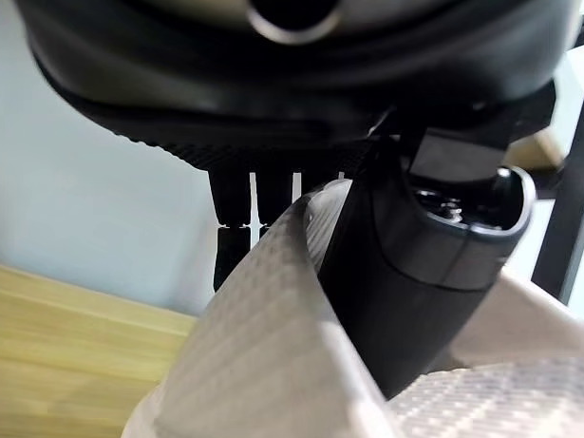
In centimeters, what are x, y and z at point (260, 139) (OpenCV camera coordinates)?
(-0.7, -1.7, 6.2)

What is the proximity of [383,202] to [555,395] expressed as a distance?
0.115 m

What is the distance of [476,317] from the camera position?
0.118 meters

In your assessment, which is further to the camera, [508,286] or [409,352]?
[508,286]

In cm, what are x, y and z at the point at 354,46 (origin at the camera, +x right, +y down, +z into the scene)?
(1.0, -2.7, 4.6)

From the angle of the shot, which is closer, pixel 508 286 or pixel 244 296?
pixel 244 296

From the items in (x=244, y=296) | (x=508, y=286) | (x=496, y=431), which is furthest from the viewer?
(x=508, y=286)

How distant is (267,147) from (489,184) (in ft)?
0.161

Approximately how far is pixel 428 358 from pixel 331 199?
5.6 cm

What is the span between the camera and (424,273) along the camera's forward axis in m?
0.060

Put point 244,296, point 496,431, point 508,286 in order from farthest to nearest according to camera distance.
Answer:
1. point 508,286
2. point 496,431
3. point 244,296

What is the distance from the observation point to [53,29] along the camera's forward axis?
44 millimetres

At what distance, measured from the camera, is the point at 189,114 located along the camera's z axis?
0.057 meters

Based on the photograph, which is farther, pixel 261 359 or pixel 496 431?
pixel 496 431

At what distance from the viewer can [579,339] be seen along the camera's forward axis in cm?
11.3

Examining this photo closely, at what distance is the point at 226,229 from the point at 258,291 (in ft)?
0.268

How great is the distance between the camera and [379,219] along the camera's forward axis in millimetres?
61

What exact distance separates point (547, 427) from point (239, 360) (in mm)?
110

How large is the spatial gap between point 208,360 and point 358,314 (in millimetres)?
38

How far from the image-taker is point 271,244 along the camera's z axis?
0.238ft

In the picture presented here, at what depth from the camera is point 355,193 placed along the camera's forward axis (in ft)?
0.221

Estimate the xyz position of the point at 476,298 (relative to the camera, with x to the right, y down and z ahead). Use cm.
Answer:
(4.1, 1.8, 6.2)

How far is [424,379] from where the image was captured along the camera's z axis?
0.111 meters
